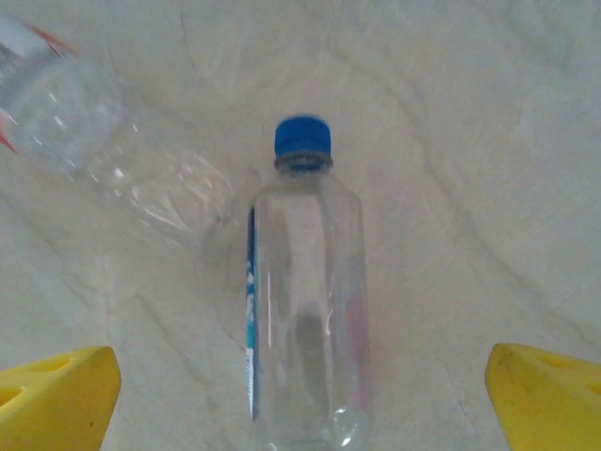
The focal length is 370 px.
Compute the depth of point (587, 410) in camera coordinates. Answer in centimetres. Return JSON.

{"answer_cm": 6.3}

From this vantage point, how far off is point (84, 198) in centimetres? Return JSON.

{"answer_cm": 22.0}

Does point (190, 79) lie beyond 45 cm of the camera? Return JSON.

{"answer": false}

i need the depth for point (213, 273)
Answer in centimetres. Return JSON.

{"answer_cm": 21.0}

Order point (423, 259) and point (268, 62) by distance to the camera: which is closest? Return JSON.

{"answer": "point (423, 259)"}

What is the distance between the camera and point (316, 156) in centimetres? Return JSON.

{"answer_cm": 19.0}

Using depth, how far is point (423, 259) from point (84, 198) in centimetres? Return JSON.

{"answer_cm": 20.4}

